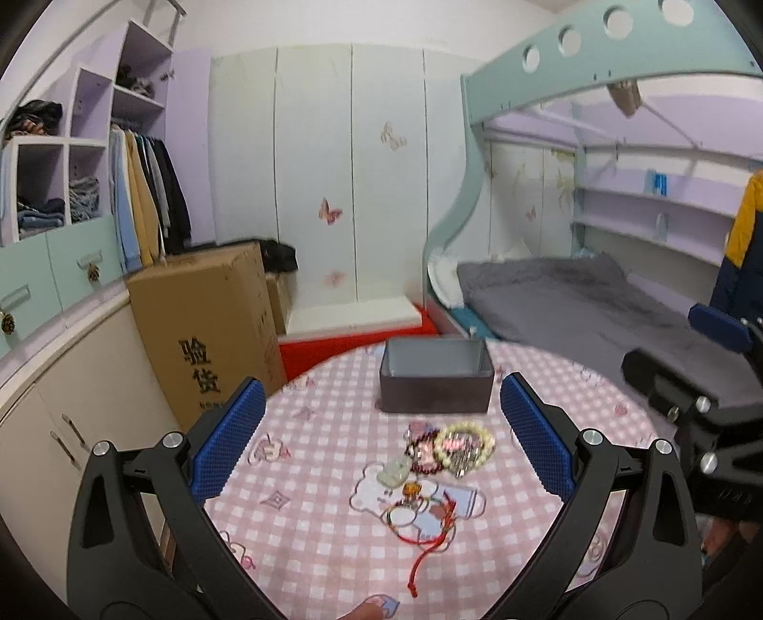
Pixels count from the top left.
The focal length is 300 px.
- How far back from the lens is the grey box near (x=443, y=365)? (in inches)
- 17.0 in
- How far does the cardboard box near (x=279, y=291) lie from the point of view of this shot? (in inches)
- 48.2 in
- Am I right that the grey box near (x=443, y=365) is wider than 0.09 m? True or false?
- True
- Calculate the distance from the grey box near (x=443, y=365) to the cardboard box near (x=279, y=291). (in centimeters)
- 96.7 cm
